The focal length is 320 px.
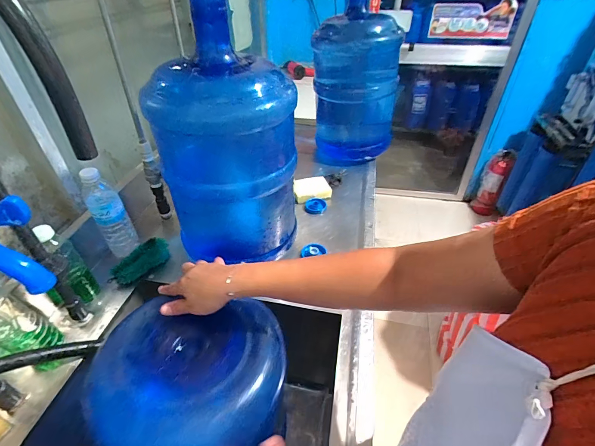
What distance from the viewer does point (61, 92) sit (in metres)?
0.277

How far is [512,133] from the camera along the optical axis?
6.393 ft

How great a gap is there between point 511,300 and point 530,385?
9.5cm

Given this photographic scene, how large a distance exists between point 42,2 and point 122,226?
22.38 inches

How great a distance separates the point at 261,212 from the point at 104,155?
508mm

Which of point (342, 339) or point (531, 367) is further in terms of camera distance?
point (342, 339)

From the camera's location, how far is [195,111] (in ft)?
1.475

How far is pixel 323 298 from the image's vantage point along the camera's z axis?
0.414 m

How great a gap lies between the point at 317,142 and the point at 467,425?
957 millimetres

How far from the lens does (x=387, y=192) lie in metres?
2.289

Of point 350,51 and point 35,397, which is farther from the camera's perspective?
point 350,51

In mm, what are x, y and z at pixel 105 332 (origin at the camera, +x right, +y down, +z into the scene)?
(-355, 203, 589)

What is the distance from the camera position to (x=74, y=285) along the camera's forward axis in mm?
598

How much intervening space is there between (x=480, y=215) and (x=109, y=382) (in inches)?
93.54

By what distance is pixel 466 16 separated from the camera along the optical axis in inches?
65.54

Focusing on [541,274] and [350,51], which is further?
[350,51]

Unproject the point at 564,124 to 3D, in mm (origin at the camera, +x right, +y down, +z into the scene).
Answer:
(1355, -499, 1620)

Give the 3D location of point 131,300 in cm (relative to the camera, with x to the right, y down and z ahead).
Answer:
(-33.6, 15.7, 64.8)

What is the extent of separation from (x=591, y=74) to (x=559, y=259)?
1950mm

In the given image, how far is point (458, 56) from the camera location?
6.118ft

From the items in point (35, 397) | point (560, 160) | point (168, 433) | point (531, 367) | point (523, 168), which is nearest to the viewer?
point (531, 367)

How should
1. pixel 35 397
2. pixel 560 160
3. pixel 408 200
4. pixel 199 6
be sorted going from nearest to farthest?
pixel 199 6 → pixel 35 397 → pixel 560 160 → pixel 408 200

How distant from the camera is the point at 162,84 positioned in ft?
1.559
